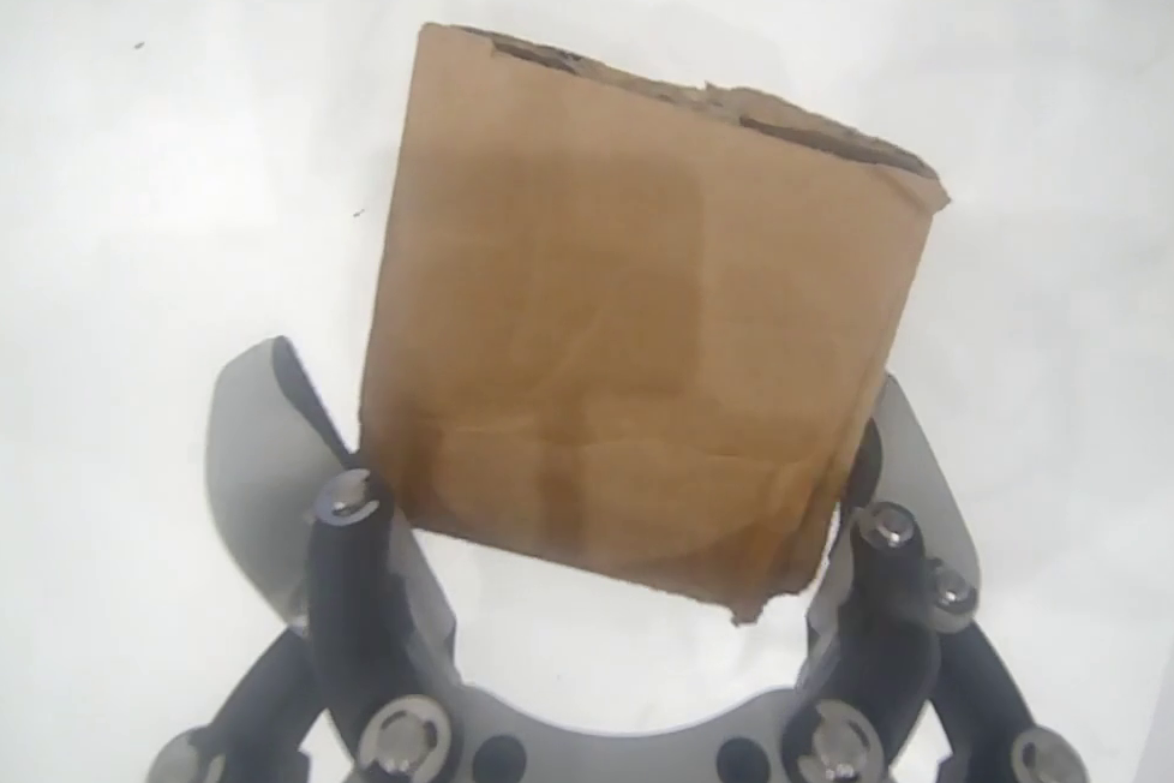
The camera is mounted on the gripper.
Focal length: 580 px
What's the carton @ (650, 299)'s width?

81 millimeters.

